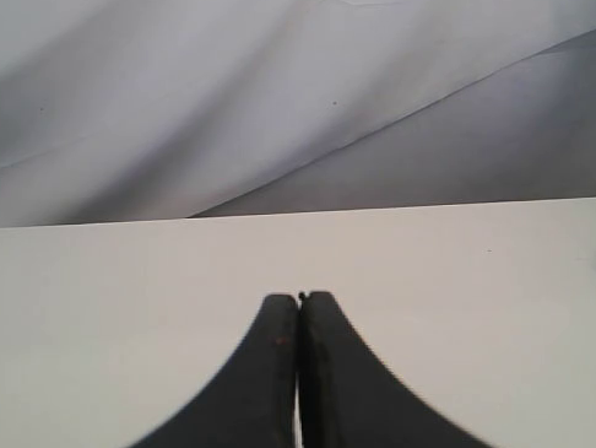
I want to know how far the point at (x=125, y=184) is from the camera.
Roughly 95.7 cm.
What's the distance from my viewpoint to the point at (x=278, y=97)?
Its depth is about 93.6 cm.
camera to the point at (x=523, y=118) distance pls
101.8 cm or so.
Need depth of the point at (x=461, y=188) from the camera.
It's roughly 105.8 cm from the lens.
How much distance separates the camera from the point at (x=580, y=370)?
It's about 45.3 cm away.
